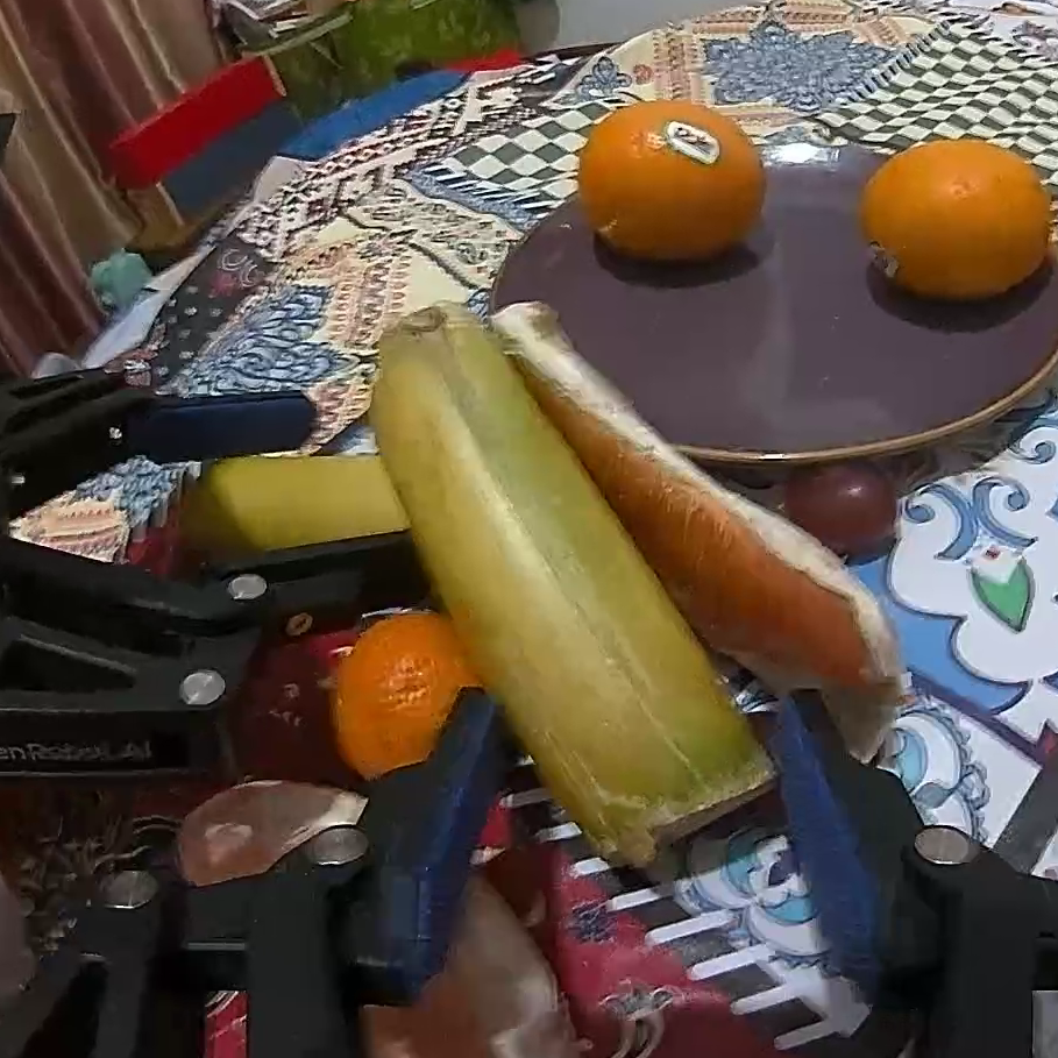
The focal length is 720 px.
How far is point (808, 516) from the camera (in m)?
0.162
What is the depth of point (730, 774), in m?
0.104
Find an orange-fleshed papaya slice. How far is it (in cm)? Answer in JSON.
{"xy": [725, 533], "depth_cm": 11.6}
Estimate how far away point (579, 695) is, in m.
0.107
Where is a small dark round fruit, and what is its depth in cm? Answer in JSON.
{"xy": [838, 501], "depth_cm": 15.8}
